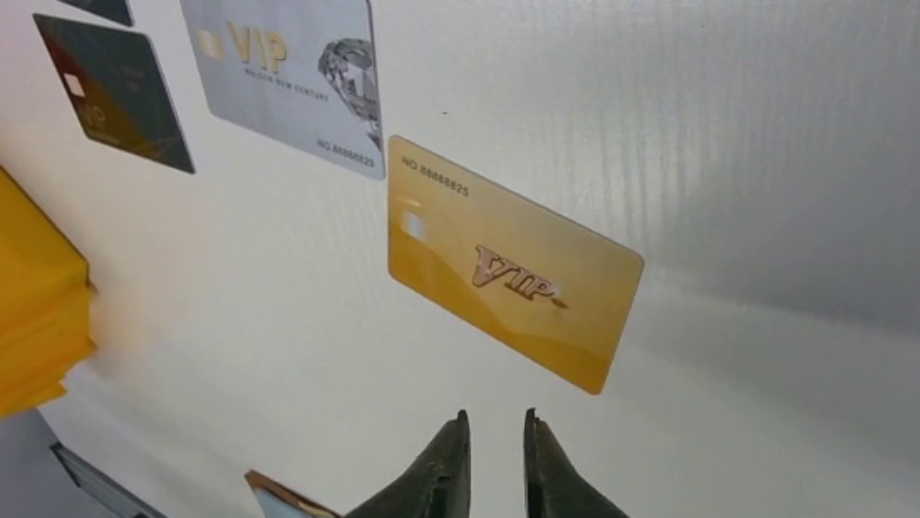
If someone behind the camera can't find the black VIP card at pixel column 108, row 67, should I say check to the right or left of the pocketed tan-gold card at pixel column 547, row 285?
Answer: left
If the gripper must move toward the black VIP card at pixel column 108, row 67, should it shift right or left in the camera image?
Answer: left
